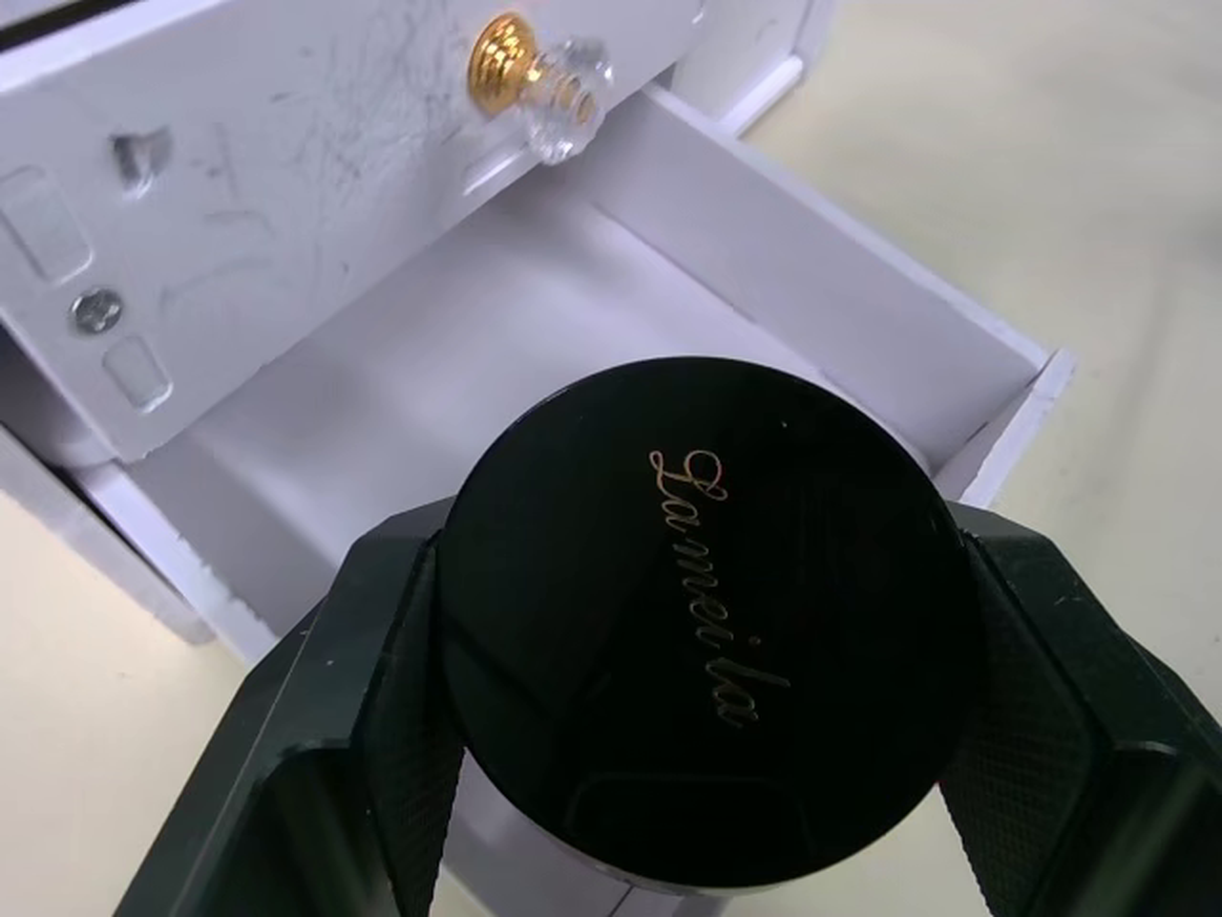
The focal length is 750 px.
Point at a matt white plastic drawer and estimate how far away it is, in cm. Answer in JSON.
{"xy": [669, 243], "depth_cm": 19.3}
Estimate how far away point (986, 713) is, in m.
0.07
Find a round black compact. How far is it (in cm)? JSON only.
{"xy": [711, 644], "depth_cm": 7.0}
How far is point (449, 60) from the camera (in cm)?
11.1
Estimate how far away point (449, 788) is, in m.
0.08
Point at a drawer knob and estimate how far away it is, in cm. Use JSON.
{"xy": [558, 85], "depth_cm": 11.8}
